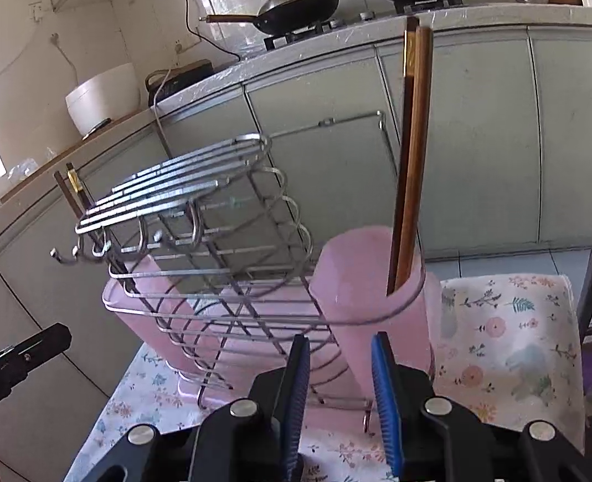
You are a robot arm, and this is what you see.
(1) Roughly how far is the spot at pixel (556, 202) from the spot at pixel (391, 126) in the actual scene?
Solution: 53.8 cm
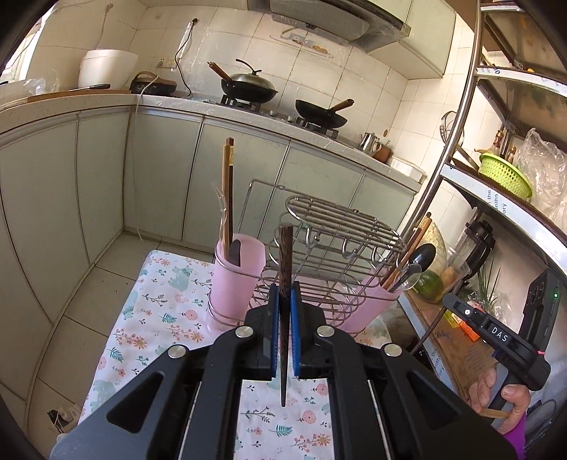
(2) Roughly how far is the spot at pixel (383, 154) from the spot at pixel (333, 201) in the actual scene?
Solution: 58.9 cm
